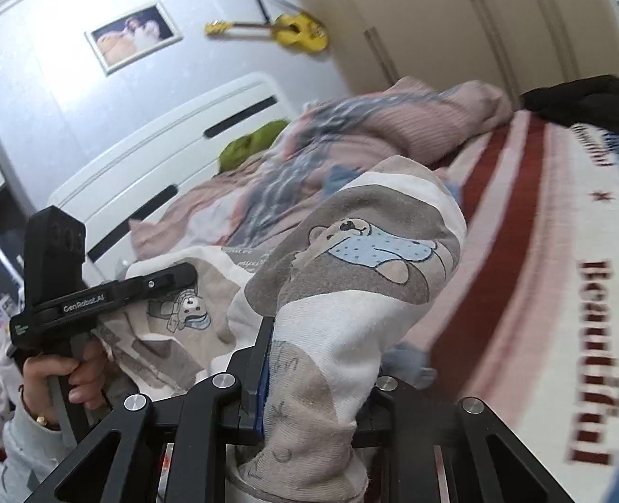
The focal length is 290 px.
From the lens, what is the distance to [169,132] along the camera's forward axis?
4.014ft

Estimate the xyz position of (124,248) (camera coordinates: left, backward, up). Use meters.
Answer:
(0.815, -1.106, 0.016)

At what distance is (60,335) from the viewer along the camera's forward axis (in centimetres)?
15.6

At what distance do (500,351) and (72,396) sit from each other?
0.439 metres

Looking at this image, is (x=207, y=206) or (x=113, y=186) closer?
(x=207, y=206)

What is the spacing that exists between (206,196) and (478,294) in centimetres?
89.0

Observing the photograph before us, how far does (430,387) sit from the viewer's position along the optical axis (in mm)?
284

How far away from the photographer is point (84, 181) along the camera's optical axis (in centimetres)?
98.8

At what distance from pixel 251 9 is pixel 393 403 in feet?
7.543

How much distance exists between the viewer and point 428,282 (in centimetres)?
10.5

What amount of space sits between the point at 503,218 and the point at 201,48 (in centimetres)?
177.4

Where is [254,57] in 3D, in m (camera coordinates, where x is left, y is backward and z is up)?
(0.347, -1.577, 1.271)

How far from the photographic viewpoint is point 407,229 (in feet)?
0.426

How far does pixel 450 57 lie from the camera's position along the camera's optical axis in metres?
1.387

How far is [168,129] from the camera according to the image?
1.218 m

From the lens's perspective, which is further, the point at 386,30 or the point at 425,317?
the point at 386,30

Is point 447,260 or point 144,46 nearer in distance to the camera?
point 447,260

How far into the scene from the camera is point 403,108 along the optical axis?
0.712 metres

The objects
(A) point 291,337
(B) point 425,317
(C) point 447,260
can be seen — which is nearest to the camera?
(A) point 291,337

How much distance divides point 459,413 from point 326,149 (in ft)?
2.525

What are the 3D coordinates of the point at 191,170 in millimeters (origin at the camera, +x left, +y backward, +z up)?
(569, -1294, 393)

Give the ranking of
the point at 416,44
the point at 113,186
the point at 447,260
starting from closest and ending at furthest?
the point at 447,260, the point at 113,186, the point at 416,44

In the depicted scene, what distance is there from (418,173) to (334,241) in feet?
0.240
